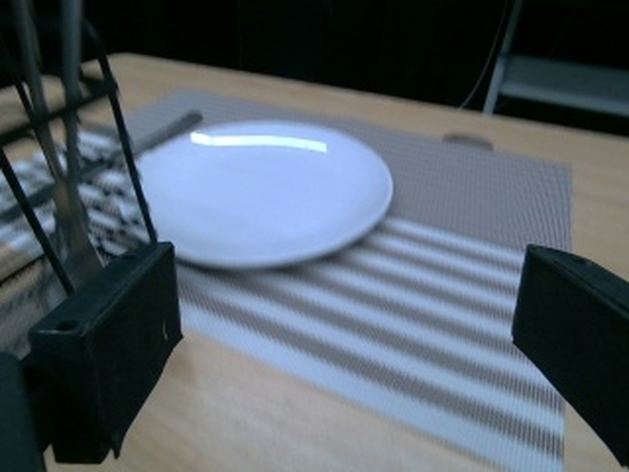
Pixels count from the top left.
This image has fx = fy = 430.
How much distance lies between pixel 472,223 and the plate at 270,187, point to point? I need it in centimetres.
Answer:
15.6 centimetres
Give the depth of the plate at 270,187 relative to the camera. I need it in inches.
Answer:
13.4 inches
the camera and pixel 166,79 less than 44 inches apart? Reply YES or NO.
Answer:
YES
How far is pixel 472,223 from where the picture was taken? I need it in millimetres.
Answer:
312 millimetres
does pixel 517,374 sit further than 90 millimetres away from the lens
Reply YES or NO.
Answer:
YES
